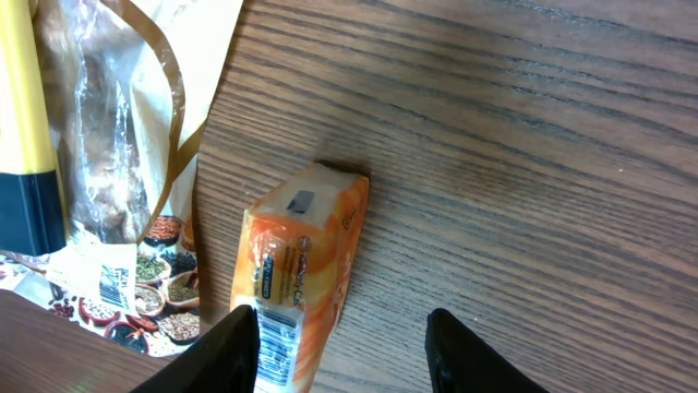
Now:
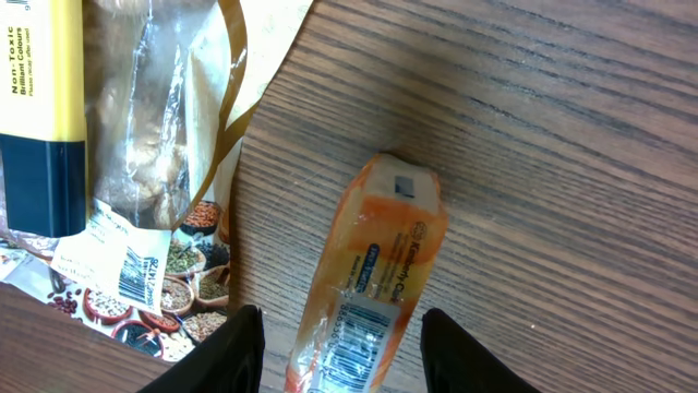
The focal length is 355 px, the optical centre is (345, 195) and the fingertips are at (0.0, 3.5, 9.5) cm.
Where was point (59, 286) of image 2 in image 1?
[58, 294]
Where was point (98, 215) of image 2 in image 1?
[77, 233]
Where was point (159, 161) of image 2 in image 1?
[118, 183]
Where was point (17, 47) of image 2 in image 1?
out of view
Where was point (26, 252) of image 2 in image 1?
[26, 267]
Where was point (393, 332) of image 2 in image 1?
[302, 332]
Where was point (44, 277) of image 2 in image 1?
[45, 287]
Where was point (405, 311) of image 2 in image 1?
[309, 313]
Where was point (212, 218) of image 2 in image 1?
[172, 231]
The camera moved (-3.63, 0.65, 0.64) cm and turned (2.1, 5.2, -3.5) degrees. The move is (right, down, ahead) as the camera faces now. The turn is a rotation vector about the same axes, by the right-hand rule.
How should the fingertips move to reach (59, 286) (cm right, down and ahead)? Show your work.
Match in image 1: (58, 294)
Lens distortion: small
Corrected for the turn = (58, 294) rotated by (-2.1, -5.2, 3.5) degrees = (-10, 297)
Disparity in x = -10 - 59 = -69 px
Pixels from centre = -10 - 345 = -355 px
Depth = (focal length * move right - pixels from centre * move ahead) / disparity = (355 * (-3.63) - (-355) * 0.64) / (-69) = (-1288.65 - (-227.2)) / (-69) = -1061.45 / (-69) = 15.4 cm
Right of the camera ≈ -12.6 cm
Down from the camera ≈ 4.0 cm
From the fingertips = (right, down, depth) - fingertips = (-12.6, 4.0, 15.4) - (0.0, 3.5, 9.5) = (-12.6, 0.5, 5.9) cm
Would closing now pinch that exact spot? no
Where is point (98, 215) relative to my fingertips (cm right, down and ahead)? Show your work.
Match in image 1: (77, 233)
Lens distortion: small
Corrected for the turn = (77, 233) rotated by (-2.1, -5.2, 3.5) degrees = (19, 231)
Disparity in x = 19 - 98 = -79 px
Pixels from centre = 19 - 345 = -326 px
Depth = (focal length * move right - pixels from centre * move ahead) / disparity = (355 * (-3.63) - (-326) * 0.64) / (-79) = (-1288.65 - (-208.64)) / (-79) = -1080.01 / (-79) = 13.7 cm
Right of the camera ≈ -9.7 cm
Down from the camera ≈ 0.8 cm
From the fingertips = (right, down, depth) - fingertips = (-9.7, 0.8, 13.7) - (0.0, 3.5, 9.5) = (-9.7, -2.7, 4.2) cm
Would closing now pinch that exact spot? no
